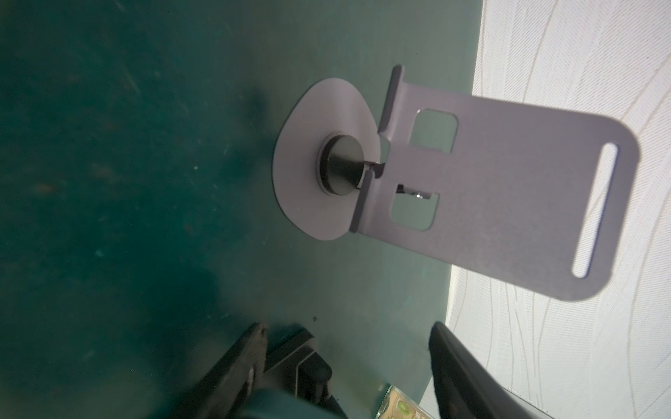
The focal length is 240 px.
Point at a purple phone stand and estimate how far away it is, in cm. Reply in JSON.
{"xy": [490, 203], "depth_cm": 8.2}
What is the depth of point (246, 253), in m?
0.107
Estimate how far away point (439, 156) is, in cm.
8.8
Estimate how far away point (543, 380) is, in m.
0.420
